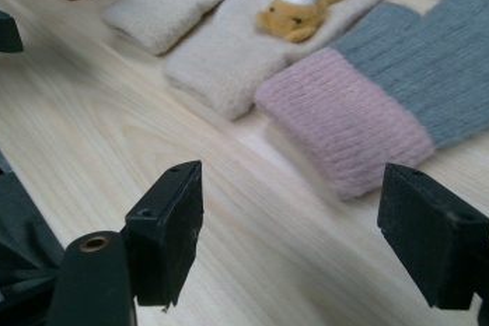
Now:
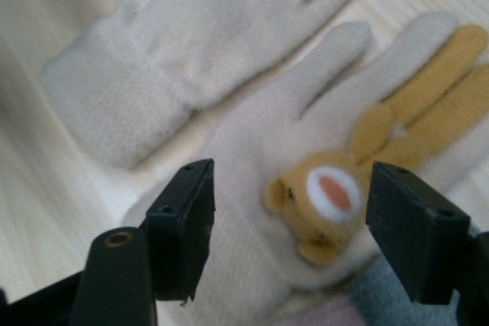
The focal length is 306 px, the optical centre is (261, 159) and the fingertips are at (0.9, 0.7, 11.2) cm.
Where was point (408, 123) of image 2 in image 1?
out of view
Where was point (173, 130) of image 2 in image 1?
[191, 21]
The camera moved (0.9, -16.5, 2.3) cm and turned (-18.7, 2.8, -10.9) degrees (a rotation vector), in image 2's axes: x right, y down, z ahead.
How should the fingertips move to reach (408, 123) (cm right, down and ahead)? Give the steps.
Same point in image 1: out of view, so can't triangulate
Depth by eye ≈ 14.3 cm
Right of the camera = (x − centre x) × depth ÷ focal length = (408 − 261) × 14.3 ÷ 306 = 6.9 cm
Down from the camera = (y − centre y) × depth ÷ focal length = (123 − 159) × 14.3 ÷ 306 = -1.7 cm
From the fingertips = (right, down, depth) − fingertips = (6.9, -1.7, 14.3) − (0.9, 0.7, 11.2) = (6.0, -2.4, 3.1) cm
If I closed now, would that point be between the fingertips? no
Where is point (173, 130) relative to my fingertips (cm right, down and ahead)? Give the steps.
Same point in image 1: (191, 21)
Lens distortion: small
Corrected for the turn = (191, 21) rotated by (18.7, -2.8, 10.9) degrees = (201, -146)
Disparity in y = -146 − 130 = -276 px
Pixels from centre = -146 − 159 = -305 px
Depth = (focal length × move down − pixels from centre × move ahead) ÷ disparity = (306 × (-16.5) − (-305) × 2.3) ÷ (-276) = (-5049 − (-701.5)) ÷ (-276) = -4347.5 ÷ (-276) = 15.8 cm
Right of the camera = (x − centre x) × depth ÷ focal length = (173 − 261) × 15.8 ÷ 306 = -4.5 cm
Down from the camera = (y − centre y) × depth ÷ focal length = (130 − 159) × 15.8 ÷ 306 = -1.5 cm
From the fingertips = (right, down, depth) − fingertips = (-4.5, -1.5, 15.8) − (0.9, 0.7, 11.2) = (-5.4, -2.2, 4.6) cm
If I closed now, would that point be between the fingertips? no
